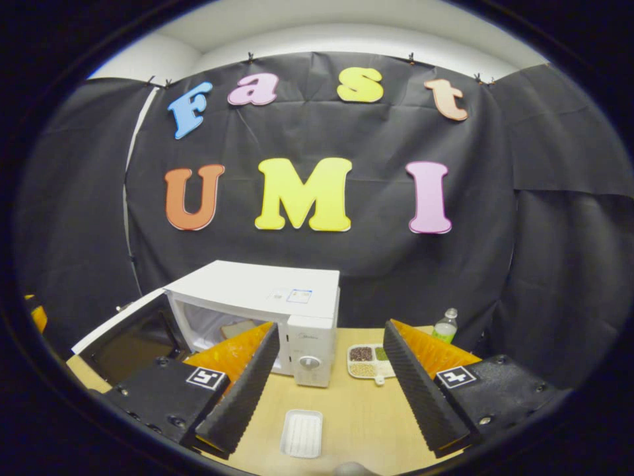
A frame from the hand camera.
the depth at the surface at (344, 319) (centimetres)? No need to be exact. Close to 79 centimetres.
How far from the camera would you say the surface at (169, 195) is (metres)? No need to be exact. Depth: 0.77 metres.
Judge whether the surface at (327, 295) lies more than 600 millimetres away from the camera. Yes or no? no
